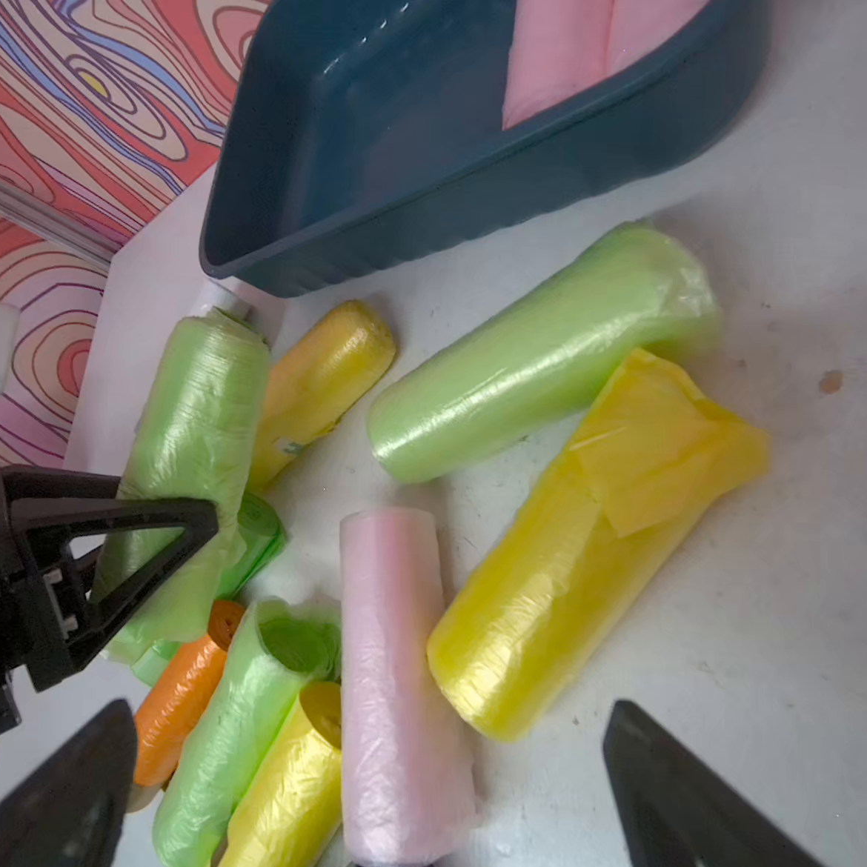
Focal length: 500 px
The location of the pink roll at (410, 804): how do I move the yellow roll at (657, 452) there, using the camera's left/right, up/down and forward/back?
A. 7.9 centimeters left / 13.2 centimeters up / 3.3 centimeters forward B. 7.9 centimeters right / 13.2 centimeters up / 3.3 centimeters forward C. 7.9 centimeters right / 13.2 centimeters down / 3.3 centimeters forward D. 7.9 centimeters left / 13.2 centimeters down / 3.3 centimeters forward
D
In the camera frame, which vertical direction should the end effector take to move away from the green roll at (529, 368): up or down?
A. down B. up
A
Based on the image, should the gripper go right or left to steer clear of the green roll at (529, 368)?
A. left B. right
A
